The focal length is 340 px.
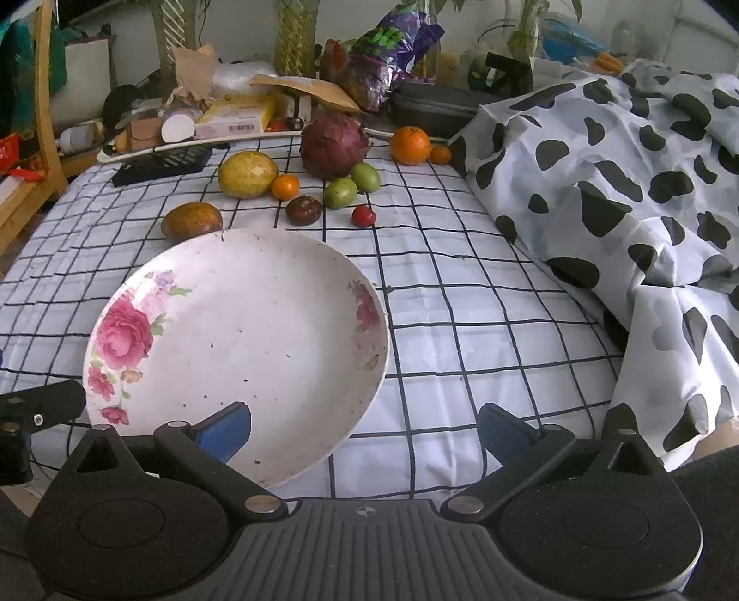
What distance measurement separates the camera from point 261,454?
176 millimetres

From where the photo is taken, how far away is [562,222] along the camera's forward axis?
0.294m

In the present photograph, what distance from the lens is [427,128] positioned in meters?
0.432

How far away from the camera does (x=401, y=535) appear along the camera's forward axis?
0.161 ft

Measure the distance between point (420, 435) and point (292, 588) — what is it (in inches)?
6.79

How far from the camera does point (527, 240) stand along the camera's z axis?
32.4cm

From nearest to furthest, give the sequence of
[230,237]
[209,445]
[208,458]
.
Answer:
[208,458]
[209,445]
[230,237]

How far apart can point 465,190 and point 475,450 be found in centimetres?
30.9

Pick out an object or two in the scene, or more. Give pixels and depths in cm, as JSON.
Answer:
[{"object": "small red fruit", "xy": [363, 215], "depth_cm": 31.4}, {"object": "cow-print blanket", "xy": [624, 185], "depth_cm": 30.2}, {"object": "brown mango", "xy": [192, 222], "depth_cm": 26.4}, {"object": "yellow mango", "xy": [248, 174], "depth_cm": 31.2}, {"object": "purple dragon fruit", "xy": [334, 146], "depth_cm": 33.3}, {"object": "dark plum", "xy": [304, 209], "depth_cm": 30.9}]

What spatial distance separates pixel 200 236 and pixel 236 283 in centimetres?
5.0

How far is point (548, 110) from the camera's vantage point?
1.133 feet

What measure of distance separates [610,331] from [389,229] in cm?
23.0

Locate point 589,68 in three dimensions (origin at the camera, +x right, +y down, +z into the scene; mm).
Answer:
(500, -566, 491)

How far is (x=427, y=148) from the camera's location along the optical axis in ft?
1.301

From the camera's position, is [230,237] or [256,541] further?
[230,237]

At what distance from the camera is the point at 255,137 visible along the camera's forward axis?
0.424 meters

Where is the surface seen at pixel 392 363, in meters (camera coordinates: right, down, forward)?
(0.017, 0.027, 0.229)

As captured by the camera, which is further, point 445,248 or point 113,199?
point 113,199
